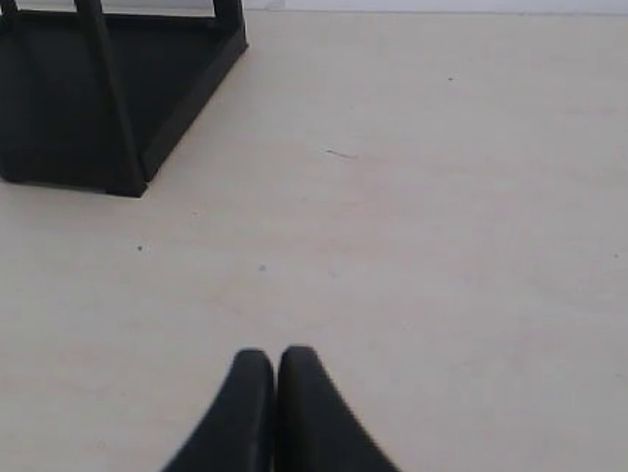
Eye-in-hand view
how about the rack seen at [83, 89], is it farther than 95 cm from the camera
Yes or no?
No

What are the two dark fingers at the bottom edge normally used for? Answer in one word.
Gripping

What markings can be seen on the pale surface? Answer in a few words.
Small dark specks and a thin line

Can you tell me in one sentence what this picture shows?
Two dark gripper fingertips point over a mostly empty pale surface, with part of a black frame-like object with upright posts in the upper left corner.

